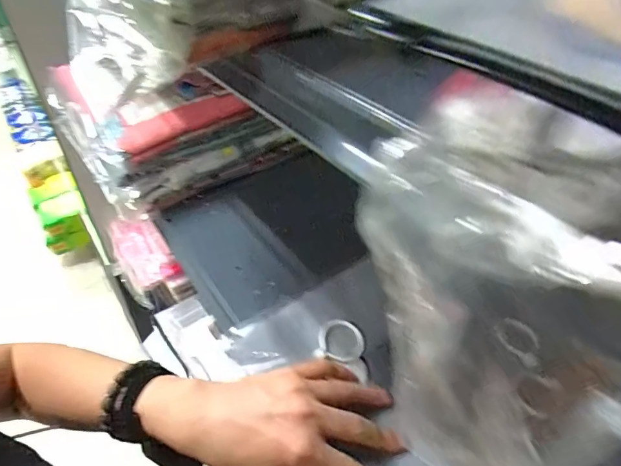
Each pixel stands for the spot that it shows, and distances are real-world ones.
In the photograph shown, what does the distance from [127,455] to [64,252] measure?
4.067 feet

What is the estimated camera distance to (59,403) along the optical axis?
370mm

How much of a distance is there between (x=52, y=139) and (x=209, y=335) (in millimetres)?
2211

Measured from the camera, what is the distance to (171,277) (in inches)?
34.49

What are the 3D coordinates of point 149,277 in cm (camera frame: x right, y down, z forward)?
(-35.8, 9.9, 85.2)

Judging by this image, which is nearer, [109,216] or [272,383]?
[272,383]

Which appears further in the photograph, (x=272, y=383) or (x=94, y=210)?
(x=94, y=210)

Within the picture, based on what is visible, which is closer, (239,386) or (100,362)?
(239,386)

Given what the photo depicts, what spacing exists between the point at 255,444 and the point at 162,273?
25.49 inches

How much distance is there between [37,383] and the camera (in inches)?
14.92

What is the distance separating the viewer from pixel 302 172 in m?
0.735

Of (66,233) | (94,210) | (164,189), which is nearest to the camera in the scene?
(164,189)

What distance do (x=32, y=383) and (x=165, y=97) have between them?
0.436 meters

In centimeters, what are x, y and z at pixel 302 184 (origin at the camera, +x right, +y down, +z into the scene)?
(-1.6, -9.0, 73.7)

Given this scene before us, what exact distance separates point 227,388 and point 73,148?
0.639 m

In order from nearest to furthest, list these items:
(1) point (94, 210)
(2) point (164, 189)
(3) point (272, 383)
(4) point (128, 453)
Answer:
(3) point (272, 383) → (2) point (164, 189) → (1) point (94, 210) → (4) point (128, 453)

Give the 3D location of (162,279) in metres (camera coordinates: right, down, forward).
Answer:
(-0.332, 0.103, 0.865)

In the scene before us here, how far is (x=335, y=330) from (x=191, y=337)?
45.8 cm

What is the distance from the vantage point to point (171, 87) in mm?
602

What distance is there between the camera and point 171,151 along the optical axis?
0.590m

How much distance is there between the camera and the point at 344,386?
13.89 inches

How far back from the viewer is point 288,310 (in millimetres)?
430

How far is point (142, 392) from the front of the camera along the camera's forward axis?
13.16 inches
